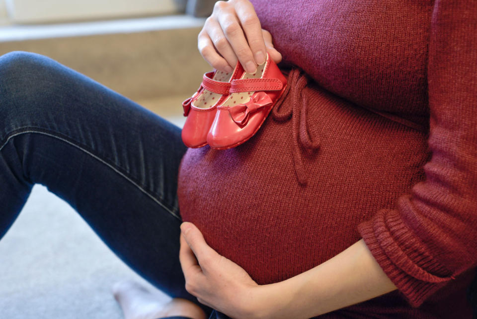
1. At what distance from the camera does the shoe bow at (249, 107) appear in mm? No need to be exact. Digits only.
744
2. At what distance from the camera does the pair of red shoes appear in mm? No need to be exact. Digits only.
775
3. At what distance from the camera does the ribbed cuff appear in mm? No need to be exact. Digits only.
646
4. At what distance from the camera does the drawstring tassel appear in mm? No need to be exact. Digits only.
743
5. At what distance from the camera does the spot at pixel (378, 123) appear in mm? No need to be exact. Digits only.
735
6. At what distance from the camera does the spot at pixel (423, 155) appear in mm? No need to be exact. Digits only.
708
7. The ribbed cuff at (402, 258) to the drawstring tassel at (296, 120), how far in mm? No need to be exact. Digits only.
194
8. Please determine how far apart the pair of red shoes at (231, 106) and the shoe bow at (249, 107) are. Answer in mm. No need to be exact. Digits only.
37
